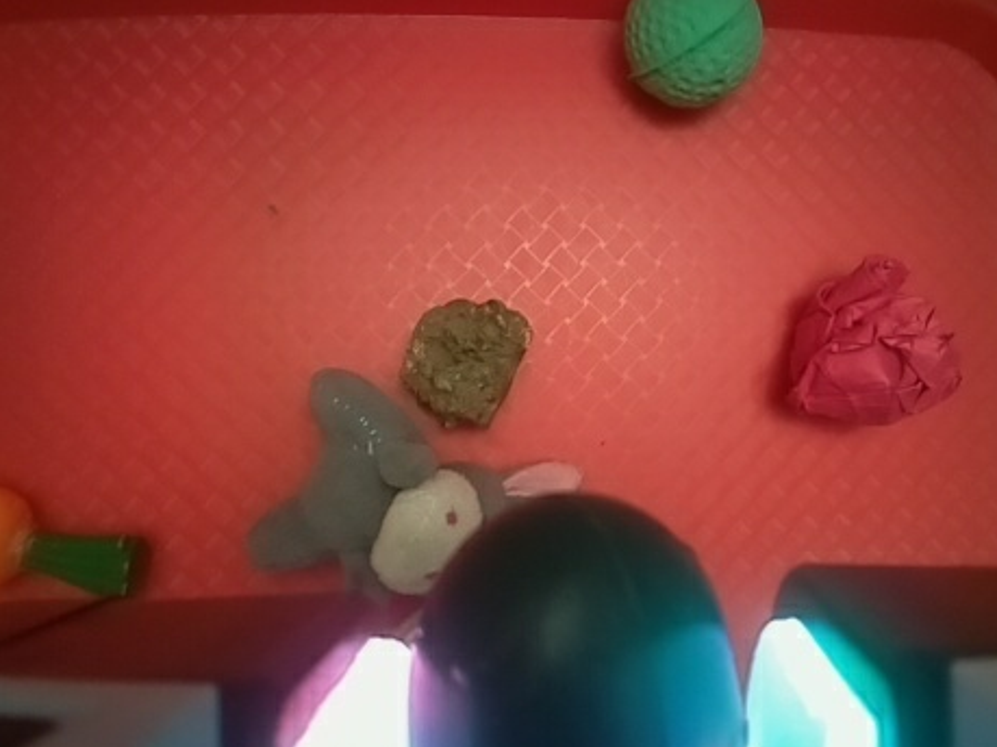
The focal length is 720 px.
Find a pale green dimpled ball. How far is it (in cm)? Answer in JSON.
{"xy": [689, 31], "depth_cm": 18.6}
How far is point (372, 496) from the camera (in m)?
0.183
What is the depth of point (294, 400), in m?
0.205
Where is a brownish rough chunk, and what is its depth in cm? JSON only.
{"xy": [468, 357], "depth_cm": 19.0}
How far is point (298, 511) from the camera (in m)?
0.187
